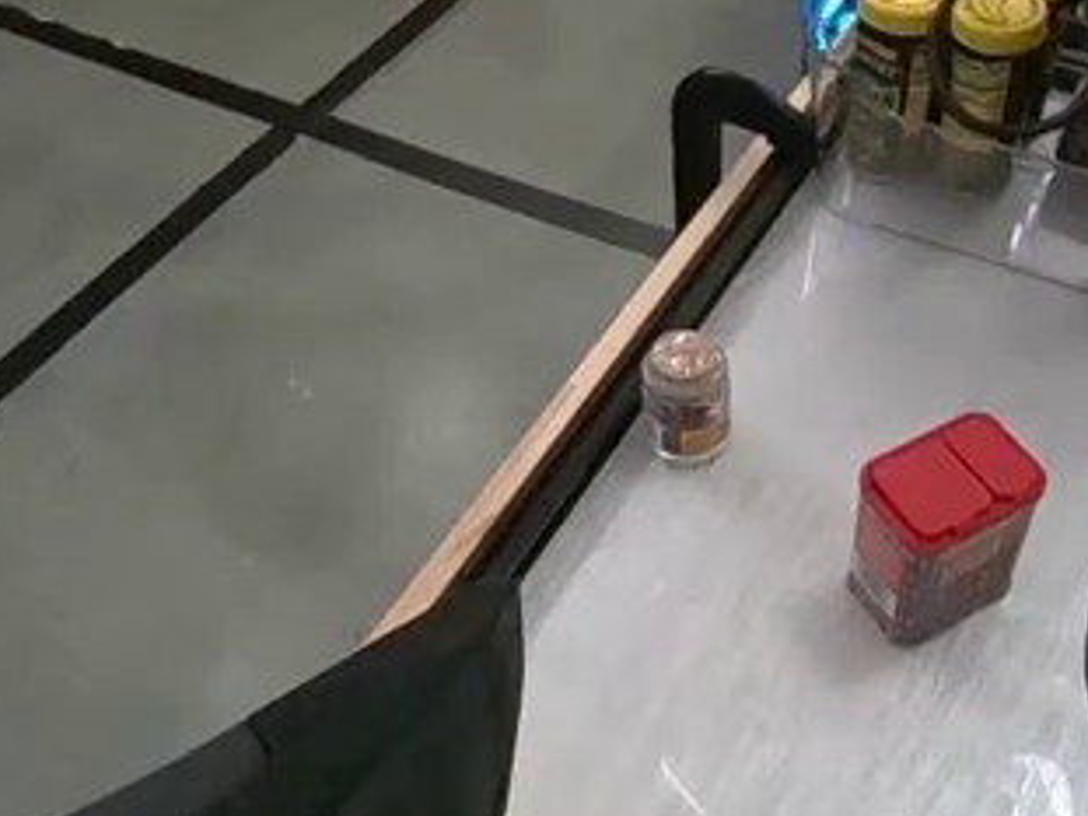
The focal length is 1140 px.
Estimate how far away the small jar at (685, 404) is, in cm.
56.1
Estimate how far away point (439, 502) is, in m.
1.60
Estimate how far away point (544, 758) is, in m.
0.46
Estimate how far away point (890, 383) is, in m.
0.58
